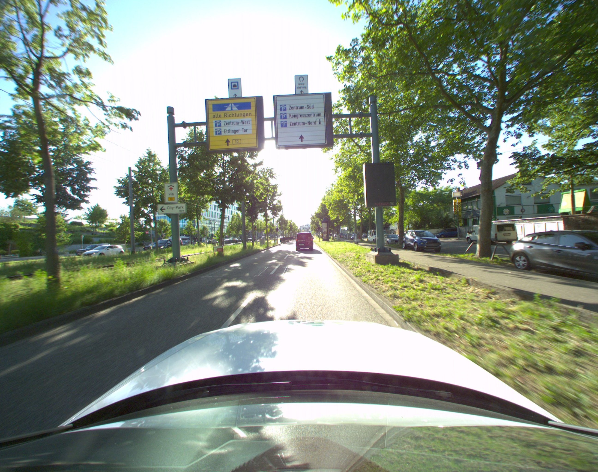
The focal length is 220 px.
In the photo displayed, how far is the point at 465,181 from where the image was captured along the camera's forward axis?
44.1 feet

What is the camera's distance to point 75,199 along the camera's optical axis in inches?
612

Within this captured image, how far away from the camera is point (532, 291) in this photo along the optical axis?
4.53 meters

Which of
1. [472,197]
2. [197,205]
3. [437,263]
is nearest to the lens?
[437,263]

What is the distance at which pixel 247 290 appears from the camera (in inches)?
249

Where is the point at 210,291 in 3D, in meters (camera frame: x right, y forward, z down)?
(-2.55, 6.17, 1.56)

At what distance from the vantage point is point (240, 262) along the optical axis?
43.0 ft

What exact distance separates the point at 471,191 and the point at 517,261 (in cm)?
4006

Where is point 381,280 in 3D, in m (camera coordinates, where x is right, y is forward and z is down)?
(2.21, 6.34, 1.28)

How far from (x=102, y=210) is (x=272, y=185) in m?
54.9

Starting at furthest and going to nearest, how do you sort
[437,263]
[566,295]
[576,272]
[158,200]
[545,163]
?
[158,200]
[545,163]
[437,263]
[576,272]
[566,295]

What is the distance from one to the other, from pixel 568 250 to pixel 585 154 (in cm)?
1364

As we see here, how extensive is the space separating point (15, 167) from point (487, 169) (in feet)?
81.0

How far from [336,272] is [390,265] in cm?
209

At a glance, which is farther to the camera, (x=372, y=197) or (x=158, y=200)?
(x=158, y=200)

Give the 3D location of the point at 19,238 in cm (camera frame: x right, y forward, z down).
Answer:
(-4678, 3687, 62)

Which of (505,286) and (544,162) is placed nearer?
(505,286)

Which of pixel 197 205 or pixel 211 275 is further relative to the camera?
pixel 197 205

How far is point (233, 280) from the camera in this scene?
782cm

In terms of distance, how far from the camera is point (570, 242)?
7.70 metres

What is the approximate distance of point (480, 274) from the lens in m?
6.39

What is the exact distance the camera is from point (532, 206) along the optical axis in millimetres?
32598

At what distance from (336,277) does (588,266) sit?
22.1 feet
